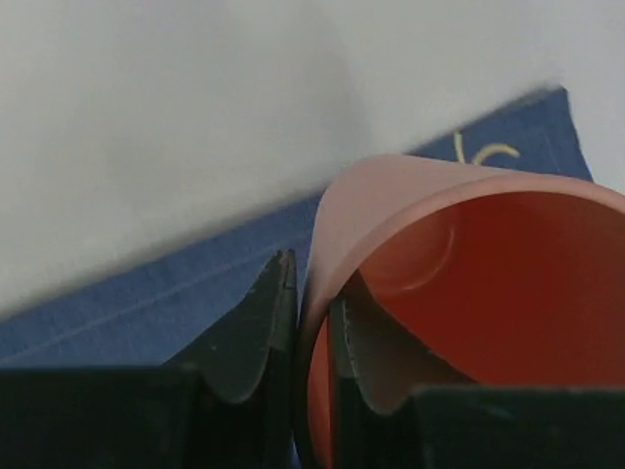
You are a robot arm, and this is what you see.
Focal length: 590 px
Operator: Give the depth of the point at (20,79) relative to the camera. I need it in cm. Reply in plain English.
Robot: From the look of it, the point at (20,79) is 29.5 cm from the camera.
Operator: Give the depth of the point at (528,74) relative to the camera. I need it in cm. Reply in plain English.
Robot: From the look of it, the point at (528,74) is 35.9 cm from the camera.
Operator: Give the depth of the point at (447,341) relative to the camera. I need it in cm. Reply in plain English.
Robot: From the look of it, the point at (447,341) is 19.4 cm from the camera.
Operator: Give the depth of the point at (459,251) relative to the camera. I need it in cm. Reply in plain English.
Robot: From the look of it, the point at (459,251) is 21.7 cm from the camera.
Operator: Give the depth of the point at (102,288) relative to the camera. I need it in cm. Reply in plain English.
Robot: From the look of it, the point at (102,288) is 30.7 cm from the camera.
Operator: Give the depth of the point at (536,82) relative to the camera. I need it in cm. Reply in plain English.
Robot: From the look of it, the point at (536,82) is 36.0 cm from the camera.
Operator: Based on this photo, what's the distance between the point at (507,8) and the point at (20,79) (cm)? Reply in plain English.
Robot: Going straight from the point at (507,8) to the point at (20,79) covers 28.2 cm.
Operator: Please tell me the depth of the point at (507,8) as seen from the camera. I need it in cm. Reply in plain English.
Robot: The camera is separated from the point at (507,8) by 35.3 cm.
